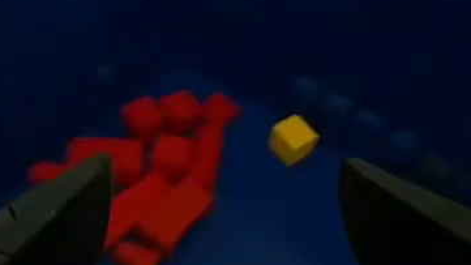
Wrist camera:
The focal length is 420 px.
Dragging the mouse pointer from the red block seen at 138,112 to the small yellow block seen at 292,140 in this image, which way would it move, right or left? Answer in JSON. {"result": "right"}
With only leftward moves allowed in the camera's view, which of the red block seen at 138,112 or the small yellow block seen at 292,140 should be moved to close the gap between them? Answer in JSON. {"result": "the small yellow block"}
